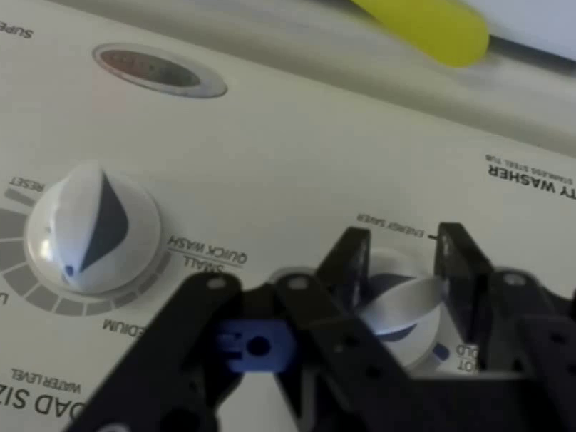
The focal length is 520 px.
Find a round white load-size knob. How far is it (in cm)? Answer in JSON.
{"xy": [95, 217], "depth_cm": 14.3}
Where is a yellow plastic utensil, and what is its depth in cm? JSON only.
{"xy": [419, 12], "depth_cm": 20.4}
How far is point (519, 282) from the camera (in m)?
0.12
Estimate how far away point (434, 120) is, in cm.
20.7
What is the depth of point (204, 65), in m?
0.20
